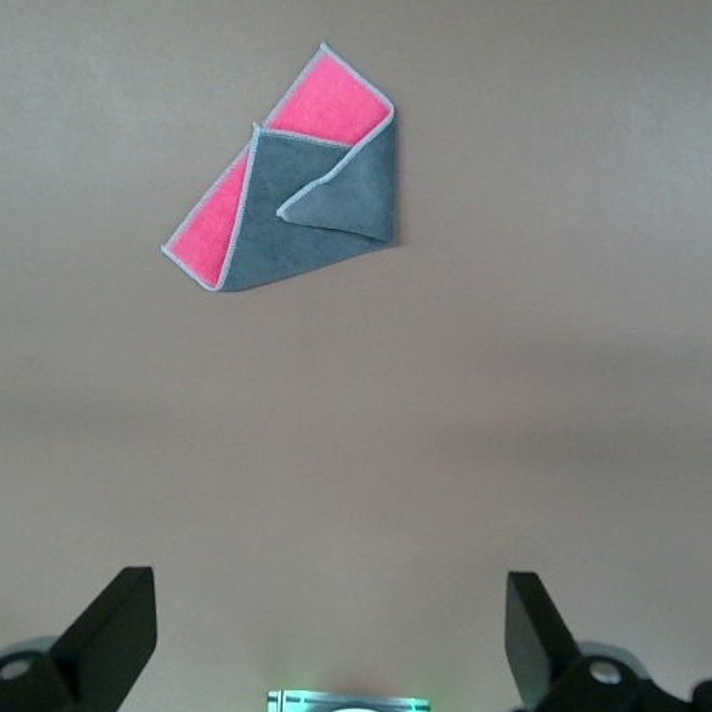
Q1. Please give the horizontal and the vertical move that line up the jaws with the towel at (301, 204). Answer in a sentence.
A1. Before approaching the towel, the arm must first move 5.4 centimeters left and 16.1 centimeters up.

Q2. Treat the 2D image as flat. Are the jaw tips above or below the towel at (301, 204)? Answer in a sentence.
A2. In the 2D image, the jaw tips are below the towel at (301, 204).

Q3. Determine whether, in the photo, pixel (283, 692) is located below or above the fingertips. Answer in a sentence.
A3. Pixel (283, 692) appears below the fingertips in the photo.

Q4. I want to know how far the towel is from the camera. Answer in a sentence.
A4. The camera is separated from the towel by 54.9 centimeters.

